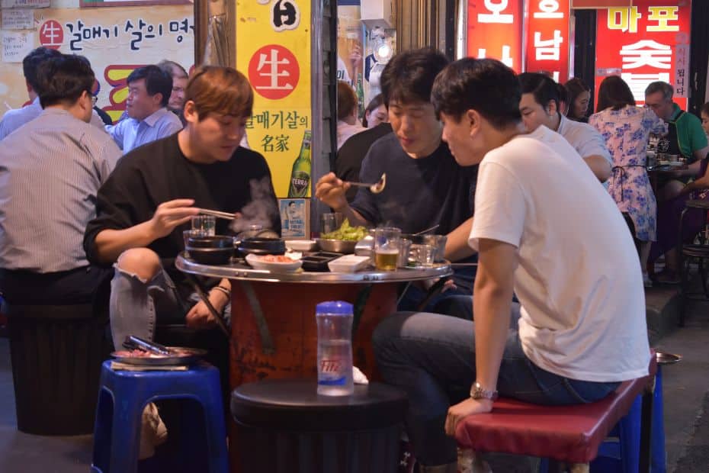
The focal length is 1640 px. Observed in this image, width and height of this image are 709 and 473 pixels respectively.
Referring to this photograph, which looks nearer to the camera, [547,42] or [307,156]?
[307,156]

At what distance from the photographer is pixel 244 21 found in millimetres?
9331

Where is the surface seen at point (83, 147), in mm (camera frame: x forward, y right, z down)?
(9046, -1497, -490)

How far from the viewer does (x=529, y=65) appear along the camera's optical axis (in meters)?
19.0

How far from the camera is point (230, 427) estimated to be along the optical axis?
6.67 metres

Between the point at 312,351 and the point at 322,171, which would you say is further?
the point at 322,171

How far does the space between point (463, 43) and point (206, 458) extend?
42.0ft

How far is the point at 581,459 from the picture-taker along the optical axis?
483 centimetres

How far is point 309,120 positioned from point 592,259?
4469mm

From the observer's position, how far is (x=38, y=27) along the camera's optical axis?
20329 mm

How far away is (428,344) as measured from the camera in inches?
226

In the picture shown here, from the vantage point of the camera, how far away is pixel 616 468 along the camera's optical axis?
735 cm

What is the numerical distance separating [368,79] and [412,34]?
3.12ft

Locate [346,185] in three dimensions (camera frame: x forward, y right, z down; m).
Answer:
(7.10, -0.03, -0.22)

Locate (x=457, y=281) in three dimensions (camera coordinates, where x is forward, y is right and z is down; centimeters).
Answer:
(757, 48, 21)

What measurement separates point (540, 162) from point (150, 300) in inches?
86.4

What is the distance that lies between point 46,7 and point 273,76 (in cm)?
1147

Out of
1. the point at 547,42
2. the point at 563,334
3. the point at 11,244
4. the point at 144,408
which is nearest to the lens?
the point at 563,334

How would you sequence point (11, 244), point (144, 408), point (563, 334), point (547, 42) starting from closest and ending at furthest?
point (563, 334)
point (144, 408)
point (11, 244)
point (547, 42)

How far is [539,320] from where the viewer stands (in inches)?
210

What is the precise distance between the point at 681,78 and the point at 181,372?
18.3 m

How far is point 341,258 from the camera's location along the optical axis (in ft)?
19.6
